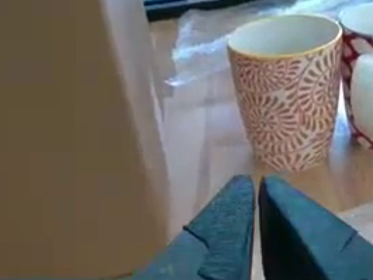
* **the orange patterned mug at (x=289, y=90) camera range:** 31.7 cm
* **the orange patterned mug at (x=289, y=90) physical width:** 7.5 cm
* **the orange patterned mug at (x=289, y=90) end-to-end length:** 12.6 cm
